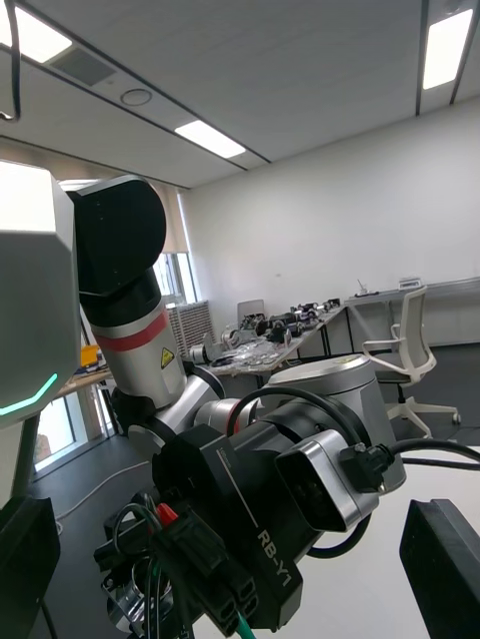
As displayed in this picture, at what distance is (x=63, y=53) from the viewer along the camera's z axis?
2.393 m

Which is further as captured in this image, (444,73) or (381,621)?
(444,73)

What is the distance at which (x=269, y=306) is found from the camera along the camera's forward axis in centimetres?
532.8

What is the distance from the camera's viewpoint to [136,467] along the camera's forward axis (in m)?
3.057

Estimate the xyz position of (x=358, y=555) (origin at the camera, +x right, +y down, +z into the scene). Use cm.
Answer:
(21.3, 40.5, 67.0)

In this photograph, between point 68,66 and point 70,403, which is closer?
point 68,66

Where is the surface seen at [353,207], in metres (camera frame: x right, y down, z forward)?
(1.437, -1.372, 4.733)

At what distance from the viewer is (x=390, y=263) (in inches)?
182.49

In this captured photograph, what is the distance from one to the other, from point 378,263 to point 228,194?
7.227 feet

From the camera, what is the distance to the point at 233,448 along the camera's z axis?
250mm

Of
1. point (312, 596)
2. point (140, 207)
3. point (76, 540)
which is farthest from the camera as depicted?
point (76, 540)

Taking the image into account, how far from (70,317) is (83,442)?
4.036 m

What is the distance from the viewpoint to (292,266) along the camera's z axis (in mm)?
5129

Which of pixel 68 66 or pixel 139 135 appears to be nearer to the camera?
pixel 68 66

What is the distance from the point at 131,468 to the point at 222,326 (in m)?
2.873

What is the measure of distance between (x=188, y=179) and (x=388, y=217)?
8.358 ft

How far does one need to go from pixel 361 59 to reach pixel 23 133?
9.254ft

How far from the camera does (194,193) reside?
561.9 cm

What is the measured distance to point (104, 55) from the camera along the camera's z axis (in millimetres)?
2501

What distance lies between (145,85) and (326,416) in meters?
3.232

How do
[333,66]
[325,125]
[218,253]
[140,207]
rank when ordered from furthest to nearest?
[218,253]
[325,125]
[333,66]
[140,207]

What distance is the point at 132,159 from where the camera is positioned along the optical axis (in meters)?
4.173

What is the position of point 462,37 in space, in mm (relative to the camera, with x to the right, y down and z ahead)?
(1771, -2205, 3023)
